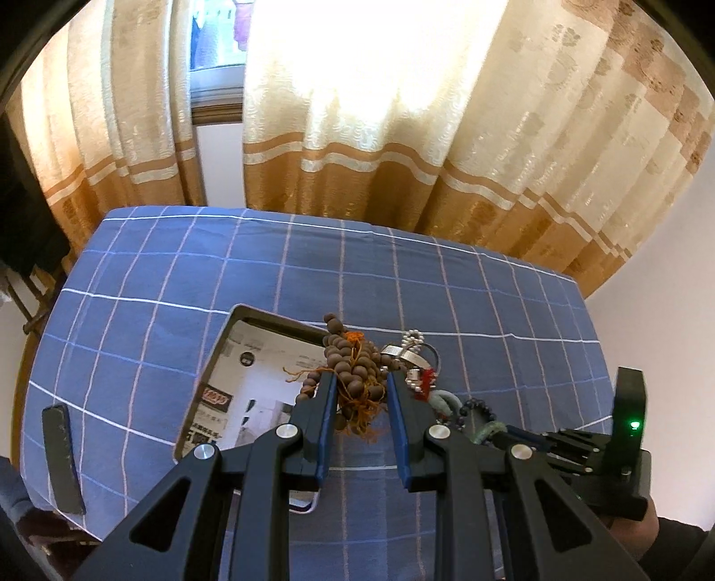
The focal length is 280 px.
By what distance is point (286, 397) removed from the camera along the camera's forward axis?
302mm

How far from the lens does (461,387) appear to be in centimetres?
35.5

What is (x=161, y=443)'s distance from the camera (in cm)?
22.9

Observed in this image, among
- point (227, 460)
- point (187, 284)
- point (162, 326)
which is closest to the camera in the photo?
point (227, 460)

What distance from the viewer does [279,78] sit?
18.36 inches

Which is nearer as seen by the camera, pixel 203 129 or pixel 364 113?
pixel 364 113

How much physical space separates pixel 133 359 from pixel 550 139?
3.413 feet

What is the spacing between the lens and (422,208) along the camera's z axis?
0.798 metres

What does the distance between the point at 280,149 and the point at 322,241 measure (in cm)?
43.4

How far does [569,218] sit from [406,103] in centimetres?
80.6

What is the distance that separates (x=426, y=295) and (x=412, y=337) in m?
0.088

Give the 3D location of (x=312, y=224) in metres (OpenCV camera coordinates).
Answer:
(-0.082, -0.143, 0.453)

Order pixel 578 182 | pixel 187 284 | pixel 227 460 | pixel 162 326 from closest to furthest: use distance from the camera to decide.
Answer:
1. pixel 227 460
2. pixel 162 326
3. pixel 187 284
4. pixel 578 182

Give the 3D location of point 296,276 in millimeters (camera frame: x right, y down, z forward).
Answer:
(-94, -46, 395)

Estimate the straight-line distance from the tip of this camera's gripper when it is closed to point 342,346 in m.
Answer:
0.026

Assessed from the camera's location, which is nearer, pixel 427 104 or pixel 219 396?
pixel 219 396

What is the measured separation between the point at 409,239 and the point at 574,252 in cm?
102.2

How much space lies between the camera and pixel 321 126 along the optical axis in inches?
21.25

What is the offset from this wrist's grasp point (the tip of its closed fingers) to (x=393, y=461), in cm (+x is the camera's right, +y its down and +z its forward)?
(3.9, 14.5, 15.4)

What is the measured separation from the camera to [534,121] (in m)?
0.512

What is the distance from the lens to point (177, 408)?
0.847ft

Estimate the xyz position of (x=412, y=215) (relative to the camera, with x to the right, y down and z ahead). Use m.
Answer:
(0.167, -0.294, 0.828)

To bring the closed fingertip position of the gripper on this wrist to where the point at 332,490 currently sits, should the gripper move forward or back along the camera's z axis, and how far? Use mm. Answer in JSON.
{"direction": "forward", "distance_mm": 123}

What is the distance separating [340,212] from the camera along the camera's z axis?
811 millimetres

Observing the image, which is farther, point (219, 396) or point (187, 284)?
point (187, 284)

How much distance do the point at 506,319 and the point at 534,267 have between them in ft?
0.727

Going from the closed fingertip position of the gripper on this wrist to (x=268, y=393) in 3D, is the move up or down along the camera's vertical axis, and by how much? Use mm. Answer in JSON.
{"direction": "down", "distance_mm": 66}
